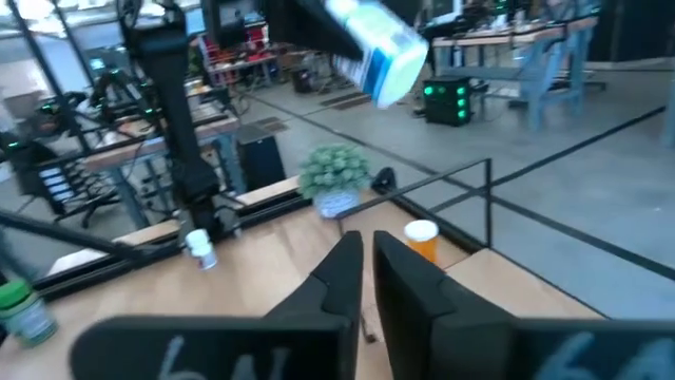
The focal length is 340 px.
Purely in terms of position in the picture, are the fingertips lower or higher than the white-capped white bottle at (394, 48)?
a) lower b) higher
a
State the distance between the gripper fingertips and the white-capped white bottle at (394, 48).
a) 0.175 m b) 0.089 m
a
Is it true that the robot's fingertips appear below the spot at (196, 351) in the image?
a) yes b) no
b
